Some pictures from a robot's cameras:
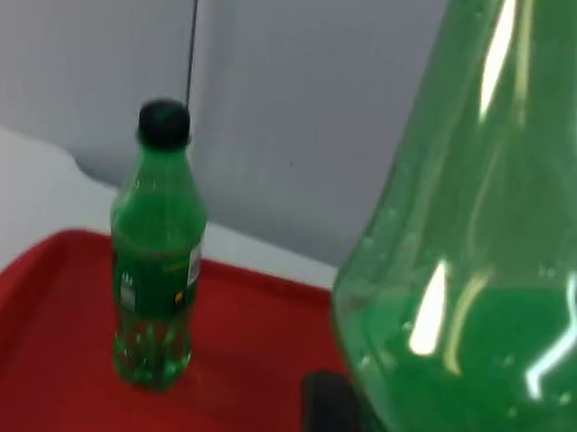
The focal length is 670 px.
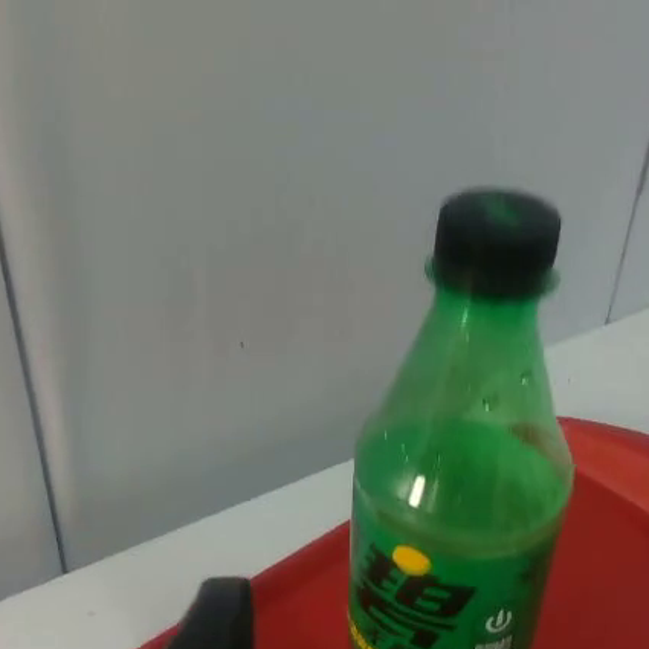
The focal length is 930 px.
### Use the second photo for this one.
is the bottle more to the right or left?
right

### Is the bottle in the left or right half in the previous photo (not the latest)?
left

